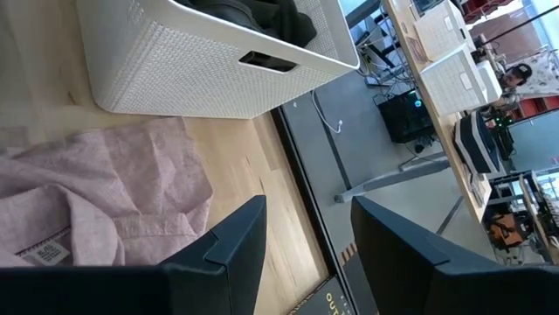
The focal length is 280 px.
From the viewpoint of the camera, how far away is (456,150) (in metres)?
1.690

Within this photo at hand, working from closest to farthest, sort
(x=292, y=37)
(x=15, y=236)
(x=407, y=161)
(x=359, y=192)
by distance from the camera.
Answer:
1. (x=15, y=236)
2. (x=292, y=37)
3. (x=359, y=192)
4. (x=407, y=161)

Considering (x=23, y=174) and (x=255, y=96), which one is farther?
(x=255, y=96)

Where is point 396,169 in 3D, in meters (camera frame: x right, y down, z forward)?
(1.315, 0.130, 3.321)

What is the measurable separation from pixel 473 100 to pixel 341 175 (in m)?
1.165

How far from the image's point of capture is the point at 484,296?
4.5 centimetres

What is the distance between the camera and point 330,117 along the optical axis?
2621 mm

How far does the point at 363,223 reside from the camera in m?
0.093

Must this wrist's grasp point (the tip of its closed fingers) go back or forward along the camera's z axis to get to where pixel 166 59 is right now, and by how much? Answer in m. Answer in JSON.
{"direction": "forward", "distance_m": 0.160}

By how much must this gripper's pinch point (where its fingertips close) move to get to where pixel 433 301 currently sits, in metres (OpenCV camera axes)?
(0.020, 0.011, -0.051)

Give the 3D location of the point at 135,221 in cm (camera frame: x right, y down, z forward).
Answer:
(-16.1, 6.9, 30.7)

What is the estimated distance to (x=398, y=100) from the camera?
11.293 ft

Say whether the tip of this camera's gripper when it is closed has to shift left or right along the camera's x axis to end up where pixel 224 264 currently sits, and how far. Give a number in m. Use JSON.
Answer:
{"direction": "left", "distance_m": 0.023}

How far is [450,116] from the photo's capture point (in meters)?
1.810

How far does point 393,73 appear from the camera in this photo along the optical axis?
3.853 meters

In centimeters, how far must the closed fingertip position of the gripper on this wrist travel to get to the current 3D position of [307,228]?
46.4

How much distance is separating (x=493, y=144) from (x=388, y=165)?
1.414m

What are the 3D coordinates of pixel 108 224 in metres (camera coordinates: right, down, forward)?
(-0.169, 0.064, 0.271)

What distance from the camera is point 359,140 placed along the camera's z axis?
2.883m

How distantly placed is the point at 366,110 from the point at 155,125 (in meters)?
3.109

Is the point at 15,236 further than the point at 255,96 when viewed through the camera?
No

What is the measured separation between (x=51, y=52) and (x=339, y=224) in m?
2.072

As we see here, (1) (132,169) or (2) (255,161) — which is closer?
(1) (132,169)

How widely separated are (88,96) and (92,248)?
0.650ft

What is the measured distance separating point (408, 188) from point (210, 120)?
10.778 ft

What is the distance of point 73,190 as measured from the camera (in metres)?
0.272

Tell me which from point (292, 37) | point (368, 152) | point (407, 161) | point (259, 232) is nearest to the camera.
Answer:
point (259, 232)
